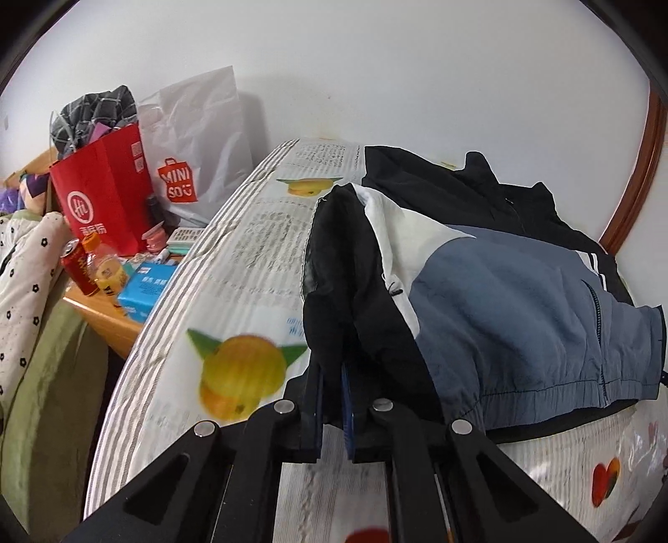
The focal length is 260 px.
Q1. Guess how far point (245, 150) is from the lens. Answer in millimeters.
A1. 416 millimeters

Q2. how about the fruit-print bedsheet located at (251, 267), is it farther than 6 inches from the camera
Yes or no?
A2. yes

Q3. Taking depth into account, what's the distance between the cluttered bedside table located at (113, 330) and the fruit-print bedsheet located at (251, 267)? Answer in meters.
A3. 0.39 meters

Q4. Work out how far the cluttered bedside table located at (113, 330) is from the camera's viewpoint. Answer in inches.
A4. 14 inches

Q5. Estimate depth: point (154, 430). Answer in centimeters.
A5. 11 centimeters

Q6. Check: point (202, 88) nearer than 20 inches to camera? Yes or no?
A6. yes

